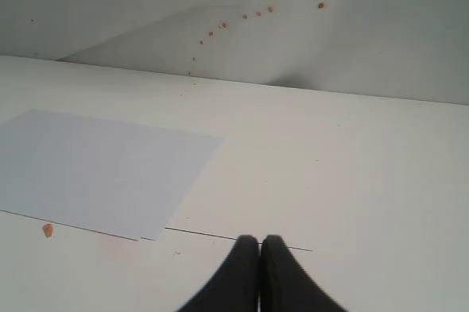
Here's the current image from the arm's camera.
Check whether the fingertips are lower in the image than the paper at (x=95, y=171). yes
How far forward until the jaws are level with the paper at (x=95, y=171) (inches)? 13.3
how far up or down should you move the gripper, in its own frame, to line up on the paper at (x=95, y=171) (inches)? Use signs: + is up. -3.3
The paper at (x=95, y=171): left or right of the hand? left
